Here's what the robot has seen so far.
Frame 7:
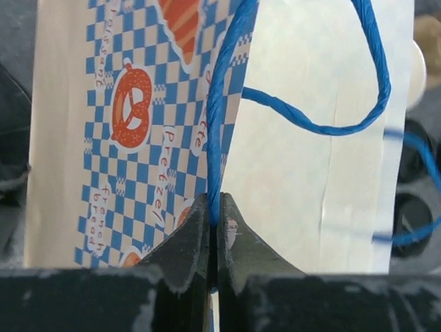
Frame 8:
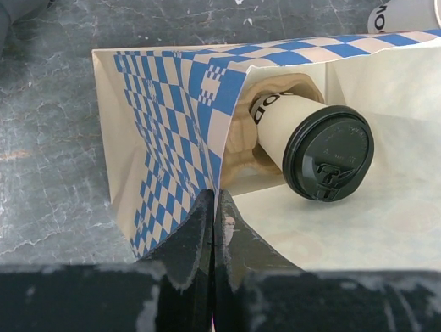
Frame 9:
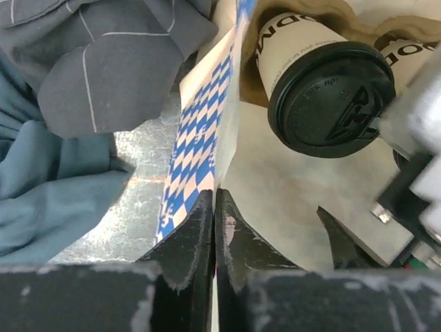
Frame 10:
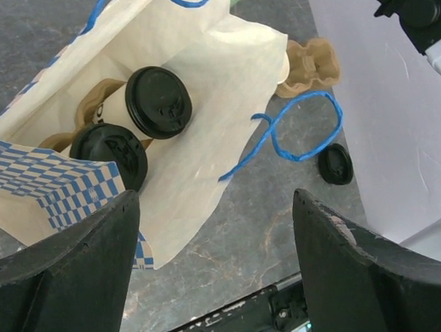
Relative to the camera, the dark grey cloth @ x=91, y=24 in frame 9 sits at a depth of 10.6 inches.
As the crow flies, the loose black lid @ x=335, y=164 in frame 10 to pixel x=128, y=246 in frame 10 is 29.0 inches.
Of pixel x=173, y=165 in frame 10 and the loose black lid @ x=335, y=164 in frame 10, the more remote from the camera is the loose black lid @ x=335, y=164 in frame 10.
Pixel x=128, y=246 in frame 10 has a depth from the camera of 5.1 inches.
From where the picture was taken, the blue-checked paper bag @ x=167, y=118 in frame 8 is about 7.0 inches away.
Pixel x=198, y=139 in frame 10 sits 15.6 inches from the camera.
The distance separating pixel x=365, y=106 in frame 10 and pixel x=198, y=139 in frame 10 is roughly 24.8 inches.
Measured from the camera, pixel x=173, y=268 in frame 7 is 3.0 inches away.
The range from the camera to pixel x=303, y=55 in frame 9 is 9.2 inches.
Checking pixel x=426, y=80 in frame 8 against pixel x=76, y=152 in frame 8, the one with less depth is pixel x=426, y=80 in frame 8.
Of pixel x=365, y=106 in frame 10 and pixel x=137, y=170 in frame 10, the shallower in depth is pixel x=137, y=170 in frame 10.
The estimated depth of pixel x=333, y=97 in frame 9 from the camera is 9.3 inches.
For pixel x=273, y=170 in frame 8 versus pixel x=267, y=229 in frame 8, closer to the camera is pixel x=267, y=229 in frame 8.
